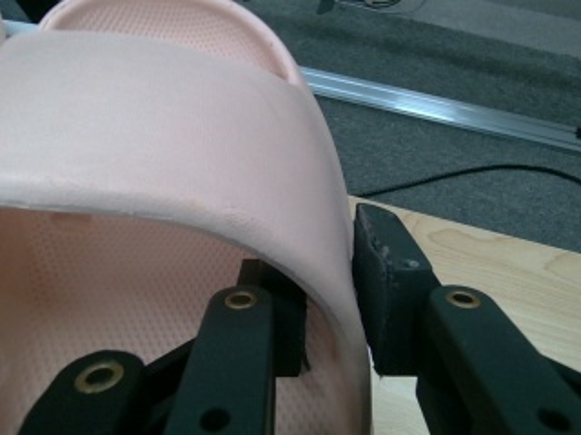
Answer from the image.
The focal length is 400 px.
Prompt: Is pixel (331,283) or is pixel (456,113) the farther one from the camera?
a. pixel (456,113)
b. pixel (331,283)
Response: a

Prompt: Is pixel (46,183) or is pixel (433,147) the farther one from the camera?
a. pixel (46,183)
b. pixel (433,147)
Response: b

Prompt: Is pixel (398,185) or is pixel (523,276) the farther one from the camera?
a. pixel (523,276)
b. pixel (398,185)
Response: b

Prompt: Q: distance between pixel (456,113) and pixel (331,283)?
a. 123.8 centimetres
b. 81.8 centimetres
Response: a

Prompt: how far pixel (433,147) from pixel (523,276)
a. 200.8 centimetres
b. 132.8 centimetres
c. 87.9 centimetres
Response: c

